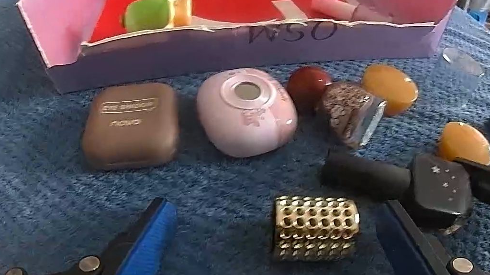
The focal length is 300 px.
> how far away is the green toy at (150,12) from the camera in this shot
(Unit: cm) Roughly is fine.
About 17 centimetres.
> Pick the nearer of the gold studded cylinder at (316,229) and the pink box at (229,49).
The gold studded cylinder.
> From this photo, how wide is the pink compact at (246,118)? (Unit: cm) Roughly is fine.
About 5 centimetres.
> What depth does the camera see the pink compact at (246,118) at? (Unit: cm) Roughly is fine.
About 13 centimetres.
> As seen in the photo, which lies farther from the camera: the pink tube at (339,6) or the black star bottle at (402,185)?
The pink tube.
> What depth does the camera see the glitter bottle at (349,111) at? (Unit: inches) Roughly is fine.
About 6 inches.
